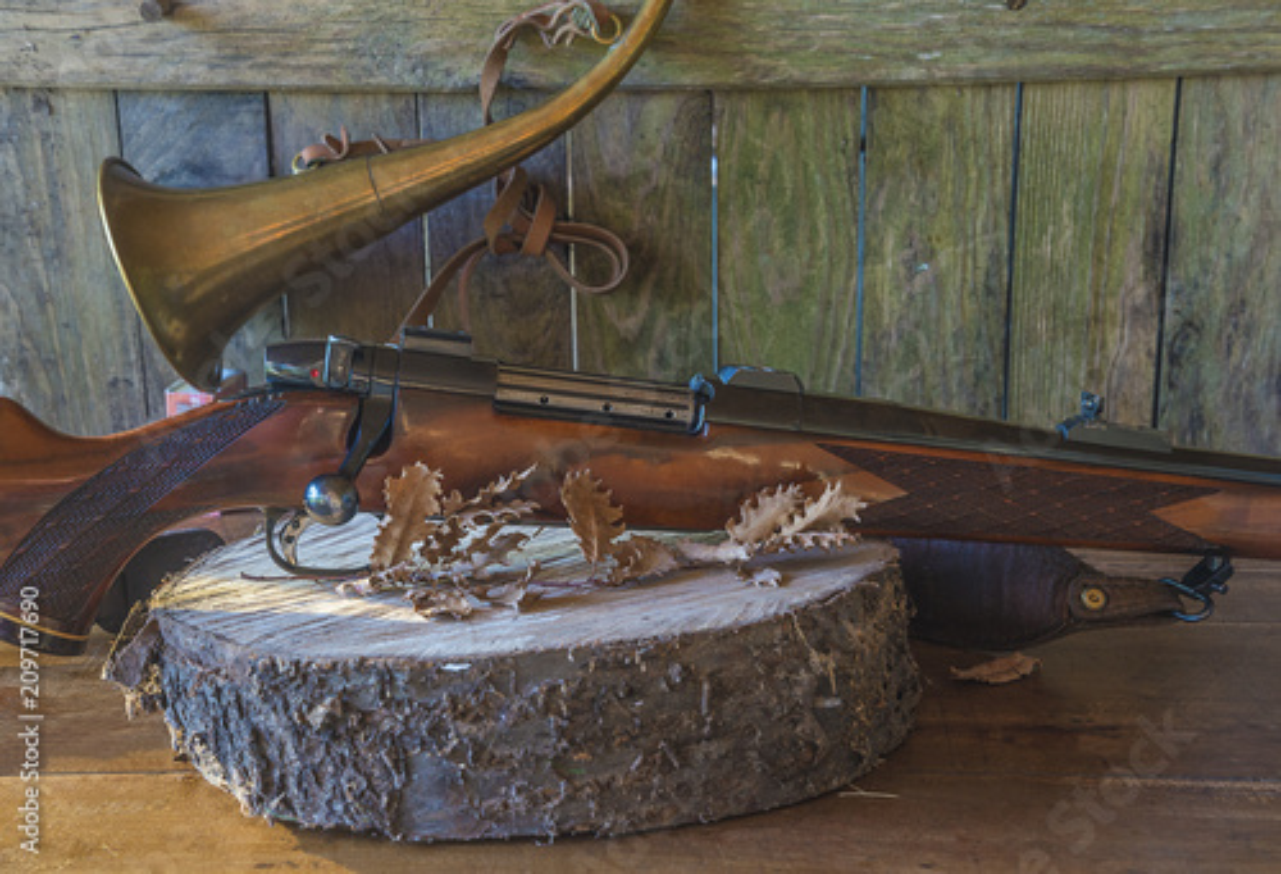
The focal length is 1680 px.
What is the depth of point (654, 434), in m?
0.698
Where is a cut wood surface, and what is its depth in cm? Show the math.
Pixel: (526, 695)
Edge pixels: (134, 695), (918, 688)
Size in pixels = sqrt((918 - 134)**2 + (695 - 688)**2) = 784 px
Actual size ~ 29.0 cm
Depth = focal length * actual size / size in pixels = 1680 * 29.0 / 784 = 62.1 cm
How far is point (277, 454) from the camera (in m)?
0.675
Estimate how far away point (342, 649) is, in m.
0.617
